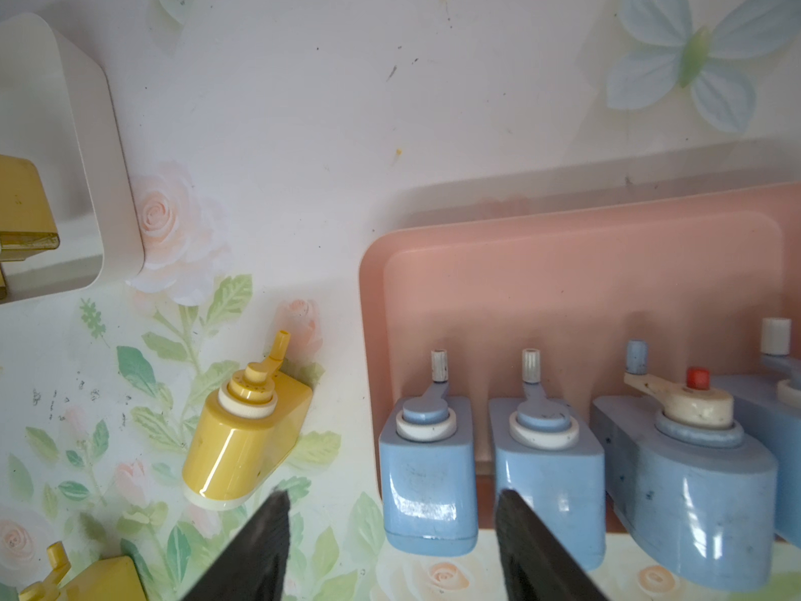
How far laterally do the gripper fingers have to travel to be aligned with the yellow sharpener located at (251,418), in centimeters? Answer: 8.7 centimeters to the left.
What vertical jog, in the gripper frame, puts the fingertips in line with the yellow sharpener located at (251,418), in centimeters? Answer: 6.0 centimeters down.
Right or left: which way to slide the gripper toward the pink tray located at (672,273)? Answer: Right.
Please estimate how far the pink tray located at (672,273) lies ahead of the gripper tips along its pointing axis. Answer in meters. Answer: 0.146 meters.
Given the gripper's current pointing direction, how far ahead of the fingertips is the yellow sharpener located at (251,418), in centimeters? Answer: 9.5 centimeters.
